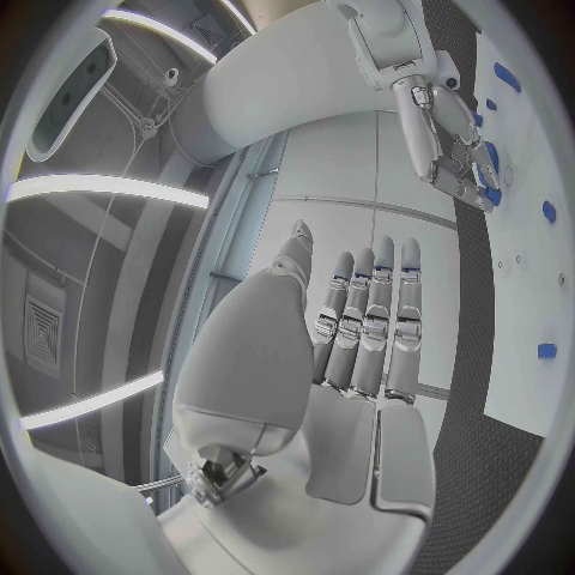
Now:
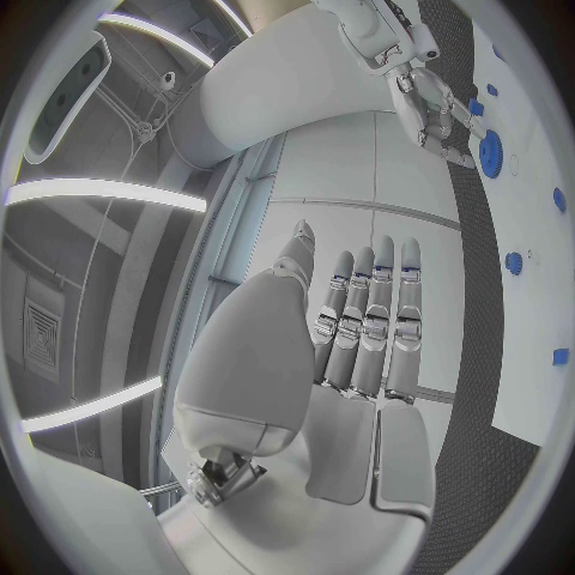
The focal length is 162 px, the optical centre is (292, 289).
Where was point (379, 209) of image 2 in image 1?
[380, 208]
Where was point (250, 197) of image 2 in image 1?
[252, 193]
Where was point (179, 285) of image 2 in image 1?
[180, 281]
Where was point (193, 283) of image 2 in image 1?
[194, 279]
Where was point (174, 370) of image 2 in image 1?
[175, 365]
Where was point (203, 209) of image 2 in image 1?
[205, 205]
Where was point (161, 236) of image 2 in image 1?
[162, 232]
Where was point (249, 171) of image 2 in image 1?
[251, 168]
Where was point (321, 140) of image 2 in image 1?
[323, 139]
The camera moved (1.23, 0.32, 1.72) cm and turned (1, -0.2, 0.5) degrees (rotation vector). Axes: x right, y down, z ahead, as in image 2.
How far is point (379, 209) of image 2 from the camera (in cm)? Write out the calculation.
Match in image 1: (380, 208)
Lens distortion: too large to triangulate
Depth by eye: about 88.5 cm
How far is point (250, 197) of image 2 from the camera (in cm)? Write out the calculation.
Match in image 1: (252, 193)
Lens distortion: too large to triangulate
Depth by eye: about 174.2 cm
